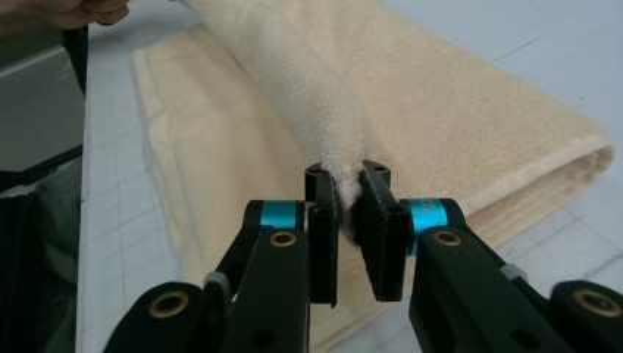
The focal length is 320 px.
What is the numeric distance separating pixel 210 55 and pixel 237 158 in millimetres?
159

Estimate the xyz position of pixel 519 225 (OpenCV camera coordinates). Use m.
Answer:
(0.097, 0.023, 0.148)

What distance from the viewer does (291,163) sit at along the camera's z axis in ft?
0.666

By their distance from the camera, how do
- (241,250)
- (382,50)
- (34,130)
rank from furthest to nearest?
(34,130), (382,50), (241,250)

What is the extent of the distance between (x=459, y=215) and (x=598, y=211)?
0.118 meters

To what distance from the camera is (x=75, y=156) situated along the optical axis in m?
1.345

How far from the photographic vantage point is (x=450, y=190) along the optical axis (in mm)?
141

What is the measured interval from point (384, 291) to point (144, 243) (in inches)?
6.39

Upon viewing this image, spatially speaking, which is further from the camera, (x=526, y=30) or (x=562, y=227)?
(x=526, y=30)

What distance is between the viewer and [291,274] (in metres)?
0.058

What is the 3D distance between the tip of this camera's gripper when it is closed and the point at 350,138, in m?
0.023

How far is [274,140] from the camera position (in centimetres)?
22.1

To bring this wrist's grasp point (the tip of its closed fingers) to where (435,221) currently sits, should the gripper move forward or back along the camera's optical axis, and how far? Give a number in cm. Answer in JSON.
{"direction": "back", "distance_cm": 3.5}

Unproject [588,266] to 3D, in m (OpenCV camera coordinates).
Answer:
(0.116, 0.038, 0.132)

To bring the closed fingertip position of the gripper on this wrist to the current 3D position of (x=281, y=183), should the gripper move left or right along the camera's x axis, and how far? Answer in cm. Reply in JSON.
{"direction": "left", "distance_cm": 2.7}

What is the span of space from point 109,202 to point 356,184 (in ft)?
0.640

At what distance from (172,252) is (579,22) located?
12.64 inches

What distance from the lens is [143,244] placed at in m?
0.190

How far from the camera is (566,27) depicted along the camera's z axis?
0.766 feet

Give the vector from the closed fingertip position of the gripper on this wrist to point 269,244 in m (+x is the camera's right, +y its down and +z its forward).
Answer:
(-0.017, 0.008, -0.046)

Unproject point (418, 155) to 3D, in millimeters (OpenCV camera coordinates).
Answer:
(56, -11, 167)

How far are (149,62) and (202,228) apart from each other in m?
0.244

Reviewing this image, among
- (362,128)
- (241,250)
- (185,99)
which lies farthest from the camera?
(185,99)

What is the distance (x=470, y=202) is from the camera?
4.97 inches

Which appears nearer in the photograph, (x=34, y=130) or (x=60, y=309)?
(x=60, y=309)

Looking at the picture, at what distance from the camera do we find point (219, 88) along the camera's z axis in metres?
0.279

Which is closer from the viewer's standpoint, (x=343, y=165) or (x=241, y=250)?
(x=241, y=250)
